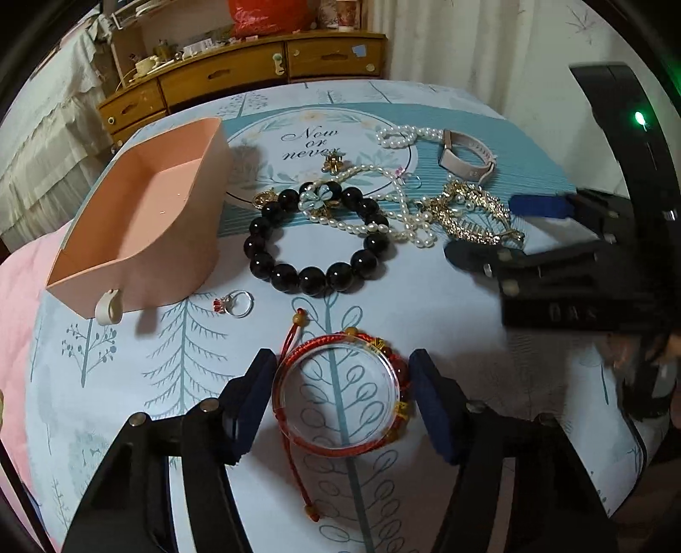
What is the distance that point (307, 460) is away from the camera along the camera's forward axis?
100mm

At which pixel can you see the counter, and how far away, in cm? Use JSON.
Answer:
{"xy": [426, 298], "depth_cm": 14.1}

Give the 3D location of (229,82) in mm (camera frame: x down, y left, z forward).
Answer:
(-740, 392, 660)

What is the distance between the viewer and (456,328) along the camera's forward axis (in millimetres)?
132

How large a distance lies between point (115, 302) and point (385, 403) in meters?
0.16

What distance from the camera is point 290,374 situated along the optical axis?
12.1cm

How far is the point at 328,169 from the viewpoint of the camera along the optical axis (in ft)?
0.65

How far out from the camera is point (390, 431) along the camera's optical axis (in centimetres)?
10.6

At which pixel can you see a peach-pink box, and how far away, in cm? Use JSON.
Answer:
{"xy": [141, 238], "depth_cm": 16.7}

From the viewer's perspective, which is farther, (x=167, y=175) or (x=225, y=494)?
(x=167, y=175)

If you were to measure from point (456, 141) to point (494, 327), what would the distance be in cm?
19.9

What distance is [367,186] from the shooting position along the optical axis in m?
0.19

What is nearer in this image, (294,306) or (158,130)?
(294,306)

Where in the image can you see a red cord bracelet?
(341, 400)

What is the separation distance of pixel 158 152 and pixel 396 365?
29.0 centimetres

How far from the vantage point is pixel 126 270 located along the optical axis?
0.344ft

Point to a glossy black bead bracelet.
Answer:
(315, 243)

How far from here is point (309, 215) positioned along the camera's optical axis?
0.550 ft

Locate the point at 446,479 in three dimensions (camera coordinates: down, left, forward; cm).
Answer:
(9.0, -5.1, 9.2)

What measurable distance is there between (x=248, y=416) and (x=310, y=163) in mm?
198

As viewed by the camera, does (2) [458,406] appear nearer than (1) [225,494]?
No
